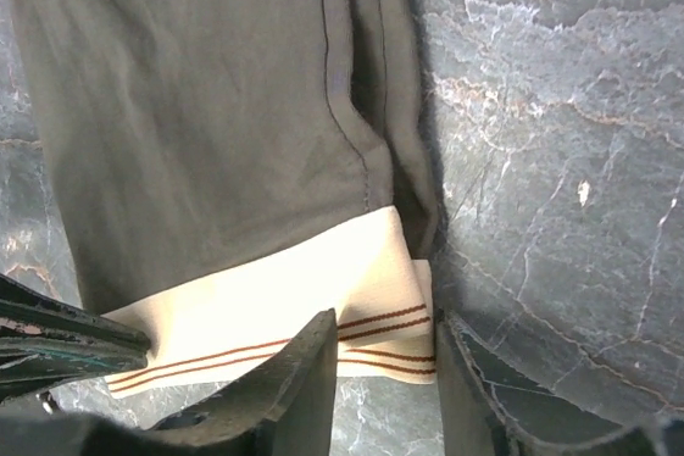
Question: For alignment with the dark cloth at 217,155, would you move the gripper left or right? Reply in plain English.
Answer: With the gripper as reference, the dark cloth at 217,155 sits to the left.

Question: In this picture, how far from the camera is the dark cloth at 217,155? Answer in meters. Reply in plain English.
Answer: The range from the camera to the dark cloth at 217,155 is 0.183 metres.

